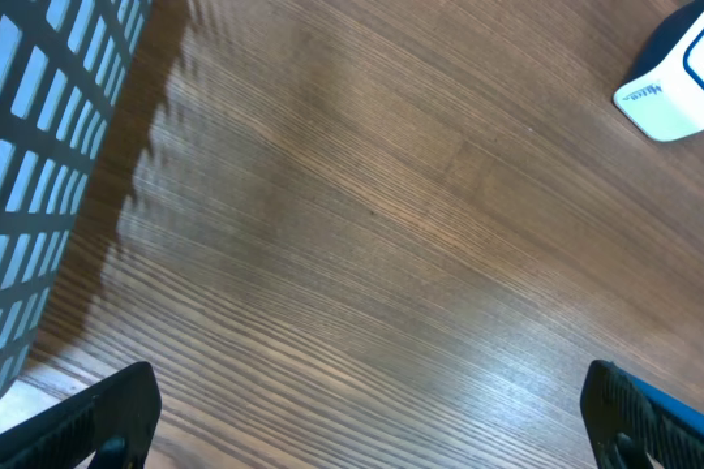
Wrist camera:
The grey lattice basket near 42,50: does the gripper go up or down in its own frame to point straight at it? Up
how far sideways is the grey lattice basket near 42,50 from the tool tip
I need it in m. Left by 0.123 metres
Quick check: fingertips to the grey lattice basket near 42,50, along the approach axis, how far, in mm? ~100 millimetres
